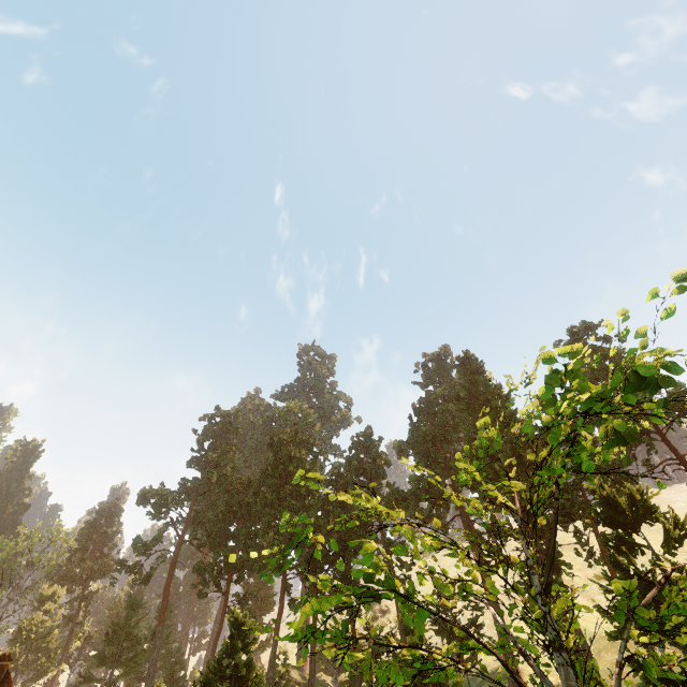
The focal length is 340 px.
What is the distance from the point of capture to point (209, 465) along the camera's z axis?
53281 millimetres

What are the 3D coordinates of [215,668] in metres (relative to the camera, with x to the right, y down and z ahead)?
(-6.28, 15.91, 16.83)

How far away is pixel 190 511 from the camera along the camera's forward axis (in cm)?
4612

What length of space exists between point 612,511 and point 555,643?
1196cm

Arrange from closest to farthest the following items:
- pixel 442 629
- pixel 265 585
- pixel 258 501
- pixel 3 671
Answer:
pixel 3 671
pixel 442 629
pixel 258 501
pixel 265 585

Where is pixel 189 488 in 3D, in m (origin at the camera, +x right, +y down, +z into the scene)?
(-22.59, 21.33, 50.38)

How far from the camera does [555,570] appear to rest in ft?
103

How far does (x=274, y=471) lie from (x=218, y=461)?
1270 centimetres

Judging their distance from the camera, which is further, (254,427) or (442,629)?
(254,427)

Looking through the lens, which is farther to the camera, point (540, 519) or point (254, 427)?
point (254, 427)

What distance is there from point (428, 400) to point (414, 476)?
12.6 metres

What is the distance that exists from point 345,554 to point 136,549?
25.9m

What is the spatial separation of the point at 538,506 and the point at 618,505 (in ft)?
32.9

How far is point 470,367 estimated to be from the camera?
43688 millimetres

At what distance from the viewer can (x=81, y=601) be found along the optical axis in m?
45.5

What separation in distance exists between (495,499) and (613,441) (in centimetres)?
3178

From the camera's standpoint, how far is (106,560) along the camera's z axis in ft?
159

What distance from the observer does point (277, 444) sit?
45.8 metres

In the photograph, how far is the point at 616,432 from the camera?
762 centimetres

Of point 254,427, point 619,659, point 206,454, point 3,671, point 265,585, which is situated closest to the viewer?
point 619,659

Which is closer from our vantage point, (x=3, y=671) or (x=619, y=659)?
(x=619, y=659)

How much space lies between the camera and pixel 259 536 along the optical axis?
37.4 metres

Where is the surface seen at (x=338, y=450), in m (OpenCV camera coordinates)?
(-0.95, 21.03, 67.62)
